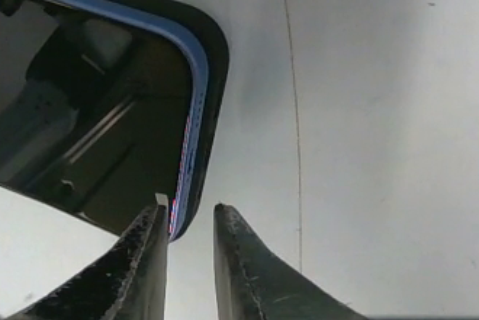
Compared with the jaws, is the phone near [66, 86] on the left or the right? left
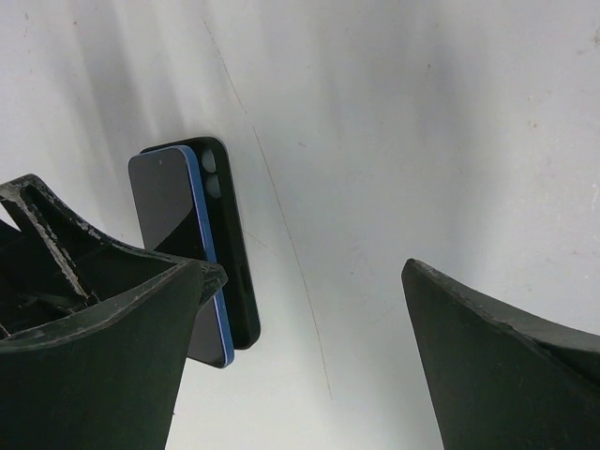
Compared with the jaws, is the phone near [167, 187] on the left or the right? left
